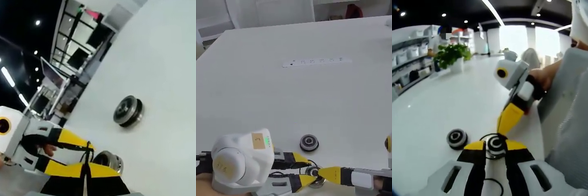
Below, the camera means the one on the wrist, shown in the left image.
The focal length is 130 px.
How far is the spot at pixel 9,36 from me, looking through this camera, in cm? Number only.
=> 223.0
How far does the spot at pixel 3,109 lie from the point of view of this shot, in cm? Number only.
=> 15.1
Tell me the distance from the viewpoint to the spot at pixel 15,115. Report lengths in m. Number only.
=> 0.166
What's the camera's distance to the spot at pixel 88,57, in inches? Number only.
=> 114.3
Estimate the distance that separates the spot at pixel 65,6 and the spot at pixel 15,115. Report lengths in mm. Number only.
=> 3847
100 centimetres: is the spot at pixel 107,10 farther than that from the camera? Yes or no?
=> Yes.
